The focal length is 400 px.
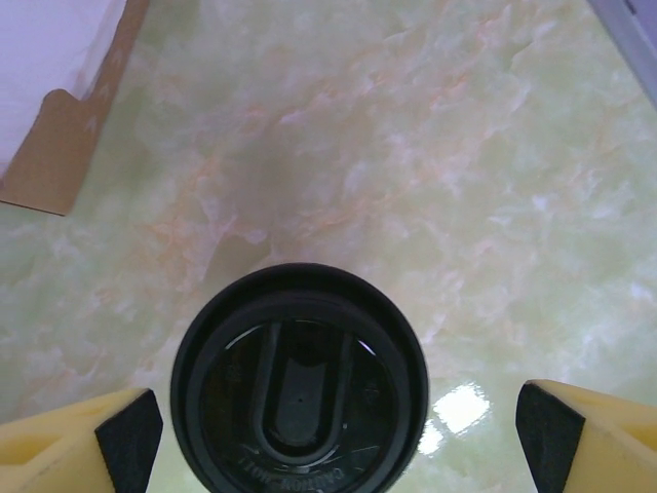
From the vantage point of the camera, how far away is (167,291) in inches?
9.62

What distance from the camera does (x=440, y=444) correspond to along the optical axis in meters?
0.247

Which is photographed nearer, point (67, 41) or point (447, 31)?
point (67, 41)

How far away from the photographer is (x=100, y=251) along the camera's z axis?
24.4 centimetres

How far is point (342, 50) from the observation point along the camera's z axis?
0.254 m

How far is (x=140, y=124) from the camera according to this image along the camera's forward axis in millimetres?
247

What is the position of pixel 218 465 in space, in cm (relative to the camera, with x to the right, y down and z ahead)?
(-3.5, 6.8, 12.3)

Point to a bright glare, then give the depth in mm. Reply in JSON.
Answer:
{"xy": [461, 406], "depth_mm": 248}

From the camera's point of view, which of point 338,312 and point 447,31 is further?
point 447,31

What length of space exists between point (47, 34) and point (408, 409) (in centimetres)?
27.1

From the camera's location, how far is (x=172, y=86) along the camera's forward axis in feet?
0.816

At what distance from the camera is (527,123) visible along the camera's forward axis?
25.6cm

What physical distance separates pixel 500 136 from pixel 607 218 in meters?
0.088

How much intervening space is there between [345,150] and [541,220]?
0.436 ft

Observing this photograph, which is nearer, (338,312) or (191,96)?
(338,312)

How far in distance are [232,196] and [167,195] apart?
0.131ft

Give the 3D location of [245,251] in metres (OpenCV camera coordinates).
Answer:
(-0.053, 0.002, 0.247)

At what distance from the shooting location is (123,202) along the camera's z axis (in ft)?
0.804
